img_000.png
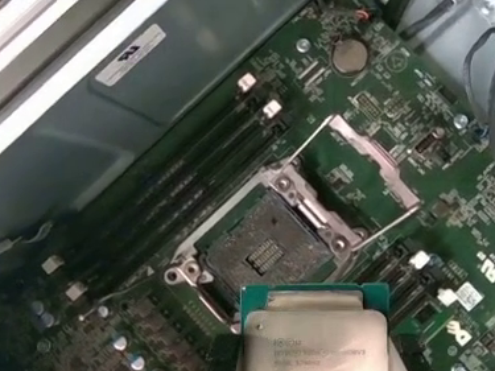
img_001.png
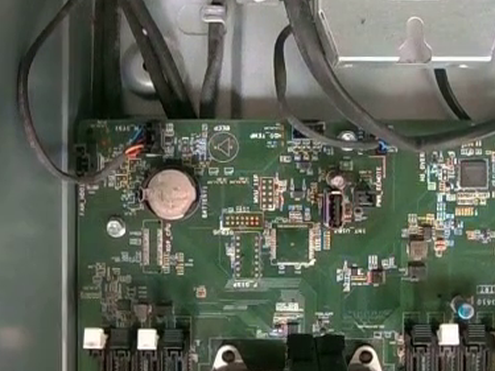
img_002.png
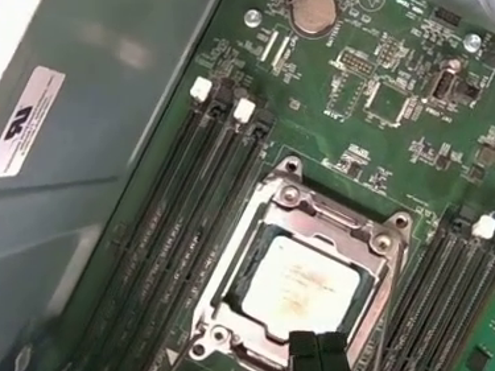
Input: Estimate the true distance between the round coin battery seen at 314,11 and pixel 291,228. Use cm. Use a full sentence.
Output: Pixel 291,228 lies at a distance from the round coin battery seen at 314,11 of about 9.7 centimeters.
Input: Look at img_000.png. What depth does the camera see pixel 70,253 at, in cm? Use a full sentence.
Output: Seen from the camera, pixel 70,253 lies at a depth of 31.0 centimeters.
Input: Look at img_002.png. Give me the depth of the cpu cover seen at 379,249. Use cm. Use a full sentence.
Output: Along the camera's viewing axis, the cpu cover seen at 379,249 is 22.9 centimeters out.
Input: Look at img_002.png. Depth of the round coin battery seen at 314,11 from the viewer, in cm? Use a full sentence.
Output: From where the picture was taken, the round coin battery seen at 314,11 is about 22.8 centimeters away.
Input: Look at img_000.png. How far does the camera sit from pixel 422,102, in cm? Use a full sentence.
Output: Pixel 422,102 sits 29.5 centimeters from the camera.
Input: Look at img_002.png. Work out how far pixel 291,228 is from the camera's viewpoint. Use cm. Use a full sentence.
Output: The camera sees pixel 291,228 at a depth of 23.3 centimeters.
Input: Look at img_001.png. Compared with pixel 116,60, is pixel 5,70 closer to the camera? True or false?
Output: True.
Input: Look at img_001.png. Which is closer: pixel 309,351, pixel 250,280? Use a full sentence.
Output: Pixel 309,351 and pixel 250,280 differ in depth, and the closer of them is pixel 309,351.
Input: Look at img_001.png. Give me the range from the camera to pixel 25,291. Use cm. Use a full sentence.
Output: The camera is separated from pixel 25,291 by 18.8 centimeters.
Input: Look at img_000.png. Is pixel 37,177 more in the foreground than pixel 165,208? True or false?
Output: True.
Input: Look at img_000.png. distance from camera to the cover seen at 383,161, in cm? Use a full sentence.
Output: The cover seen at 383,161 is at a depth of 29.5 centimeters.
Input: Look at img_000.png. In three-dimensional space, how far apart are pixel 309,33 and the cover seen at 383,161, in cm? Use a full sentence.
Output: The vector from pixel 309,33 to the cover seen at 383,161 has a length of 8.6 centimeters.
